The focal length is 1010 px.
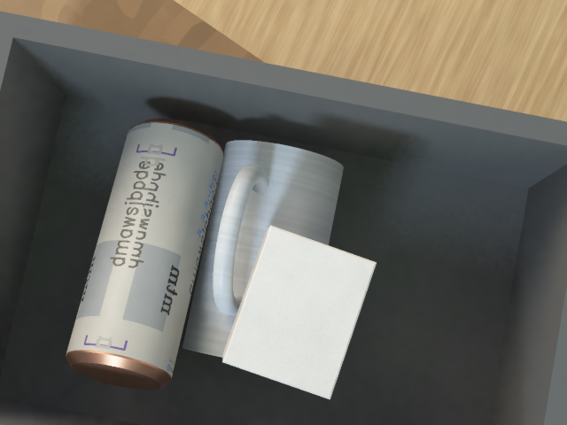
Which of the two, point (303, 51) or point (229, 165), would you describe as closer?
point (229, 165)

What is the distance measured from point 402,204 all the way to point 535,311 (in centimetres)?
10.9

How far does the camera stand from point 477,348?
57.6 cm

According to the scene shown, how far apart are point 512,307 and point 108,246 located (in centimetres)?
22.9

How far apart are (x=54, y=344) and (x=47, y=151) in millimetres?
111

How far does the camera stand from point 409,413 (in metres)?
0.571

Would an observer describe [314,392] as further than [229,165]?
No

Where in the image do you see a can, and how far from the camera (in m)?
(146, 256), 0.495 m

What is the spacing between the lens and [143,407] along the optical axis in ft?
1.876

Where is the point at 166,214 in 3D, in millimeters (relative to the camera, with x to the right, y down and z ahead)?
(-58, 1, 505)

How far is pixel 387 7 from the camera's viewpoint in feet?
1.990

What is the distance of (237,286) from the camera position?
1.692ft

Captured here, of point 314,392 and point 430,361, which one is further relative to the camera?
point 430,361

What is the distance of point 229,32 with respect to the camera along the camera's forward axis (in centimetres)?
60.5

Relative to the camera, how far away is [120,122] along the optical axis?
1.946ft

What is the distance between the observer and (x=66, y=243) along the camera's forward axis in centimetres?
58.4

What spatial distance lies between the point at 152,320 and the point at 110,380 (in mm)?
46

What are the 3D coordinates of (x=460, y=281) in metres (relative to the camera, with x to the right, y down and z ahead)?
(0.102, 0.040, 0.581)
